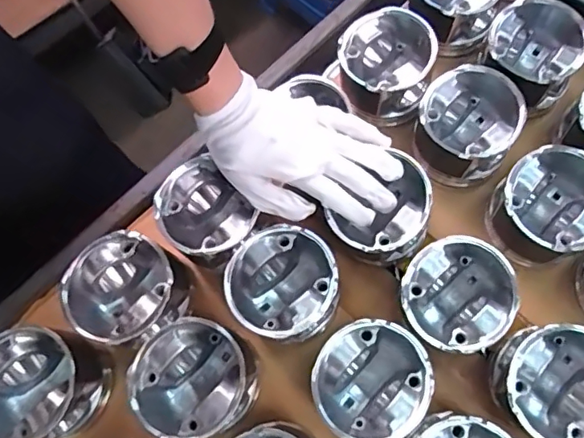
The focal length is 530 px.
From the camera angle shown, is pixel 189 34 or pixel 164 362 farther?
pixel 164 362

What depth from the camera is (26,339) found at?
0.47 metres

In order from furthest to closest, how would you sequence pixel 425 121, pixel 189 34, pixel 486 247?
pixel 425 121 → pixel 486 247 → pixel 189 34

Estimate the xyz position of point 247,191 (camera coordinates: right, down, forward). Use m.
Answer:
(-0.038, -0.024, 0.461)

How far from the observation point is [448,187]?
53.6cm

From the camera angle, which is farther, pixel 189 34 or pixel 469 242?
pixel 469 242

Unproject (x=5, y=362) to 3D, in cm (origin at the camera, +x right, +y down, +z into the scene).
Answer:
(-23.7, 11.8, 46.9)

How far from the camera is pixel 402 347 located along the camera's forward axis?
464 mm

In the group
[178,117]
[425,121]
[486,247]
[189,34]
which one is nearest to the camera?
[189,34]

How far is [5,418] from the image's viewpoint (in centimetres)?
48.2

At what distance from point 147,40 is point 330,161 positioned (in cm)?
17.3

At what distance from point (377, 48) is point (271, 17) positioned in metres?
0.90

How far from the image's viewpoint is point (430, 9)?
1.691ft

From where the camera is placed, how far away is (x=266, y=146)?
45.7cm

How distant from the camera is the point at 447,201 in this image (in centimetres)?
54.3

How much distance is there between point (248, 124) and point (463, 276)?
237 millimetres

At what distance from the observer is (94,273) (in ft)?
1.59

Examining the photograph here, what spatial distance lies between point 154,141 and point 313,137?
1.02 m

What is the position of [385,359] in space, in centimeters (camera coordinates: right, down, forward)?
(8.5, 12.5, 47.9)

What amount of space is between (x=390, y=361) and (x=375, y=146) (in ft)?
0.63

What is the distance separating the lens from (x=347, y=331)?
1.432 feet

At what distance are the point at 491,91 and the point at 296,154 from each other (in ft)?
0.66

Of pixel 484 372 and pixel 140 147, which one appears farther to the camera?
pixel 140 147
